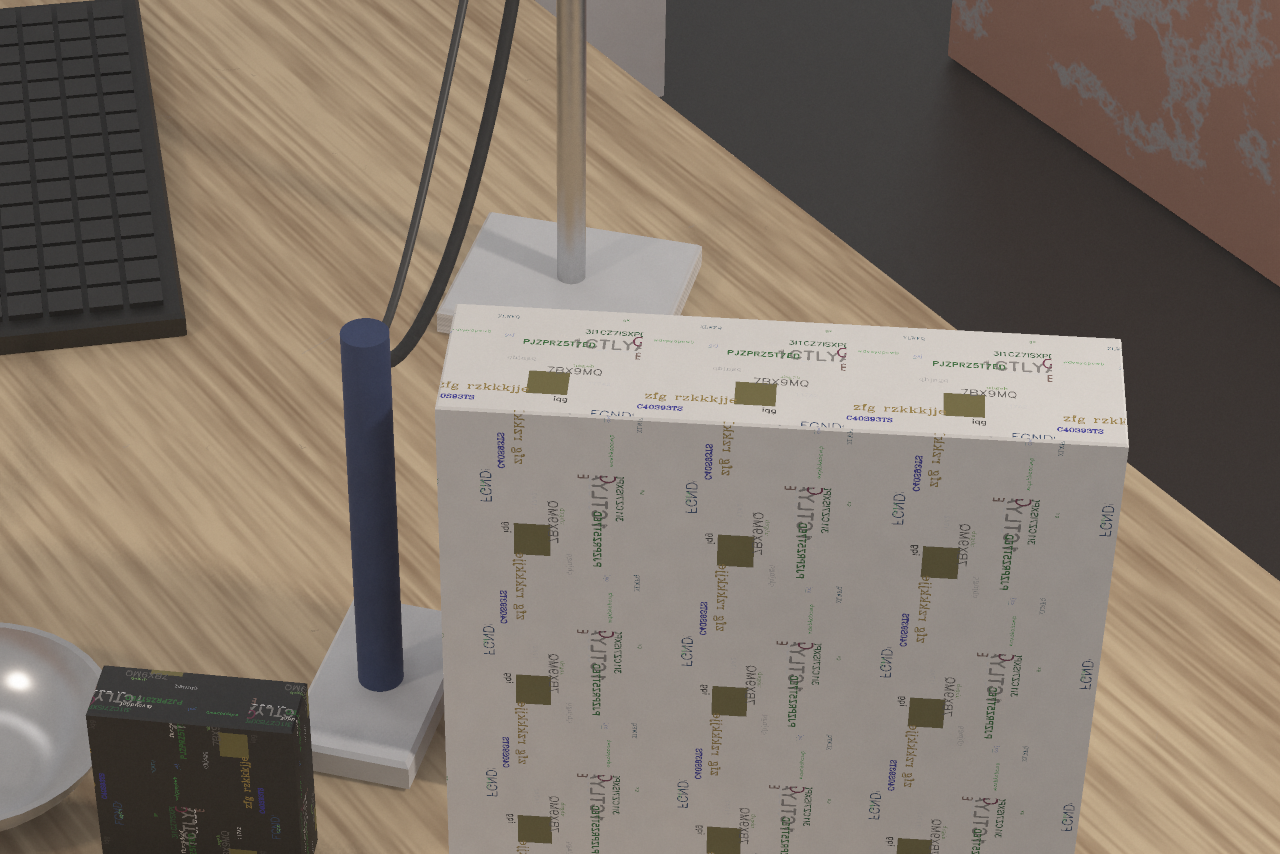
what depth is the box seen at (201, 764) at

approximately 1.252 m

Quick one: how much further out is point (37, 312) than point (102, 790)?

approximately 0.293 m

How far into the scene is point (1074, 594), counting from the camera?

approximately 1.062 m

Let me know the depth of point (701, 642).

approximately 1.086 m

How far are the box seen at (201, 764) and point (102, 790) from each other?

approximately 0.044 m

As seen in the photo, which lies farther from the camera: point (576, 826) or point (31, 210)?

point (31, 210)

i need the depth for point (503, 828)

approximately 1.146 m

